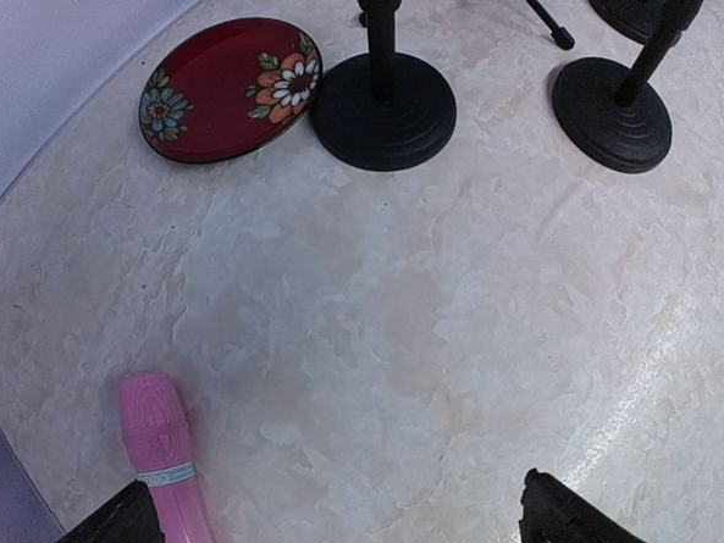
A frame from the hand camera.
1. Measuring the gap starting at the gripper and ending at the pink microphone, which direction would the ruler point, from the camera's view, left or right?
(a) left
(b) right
a
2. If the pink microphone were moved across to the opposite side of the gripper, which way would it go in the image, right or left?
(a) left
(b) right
b
